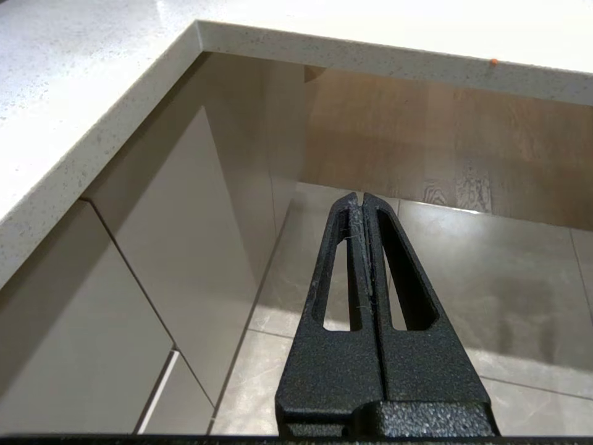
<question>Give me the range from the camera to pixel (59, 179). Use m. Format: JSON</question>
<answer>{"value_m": 0.311}</answer>
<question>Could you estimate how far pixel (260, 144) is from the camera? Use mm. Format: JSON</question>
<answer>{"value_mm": 868}</answer>
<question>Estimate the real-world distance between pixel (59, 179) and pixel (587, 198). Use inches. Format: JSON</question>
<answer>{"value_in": 69.2}</answer>
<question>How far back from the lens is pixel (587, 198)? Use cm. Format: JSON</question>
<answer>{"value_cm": 147.9}</answer>
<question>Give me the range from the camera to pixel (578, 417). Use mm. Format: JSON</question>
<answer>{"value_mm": 957}</answer>
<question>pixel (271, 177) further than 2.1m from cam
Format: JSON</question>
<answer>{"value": false}</answer>
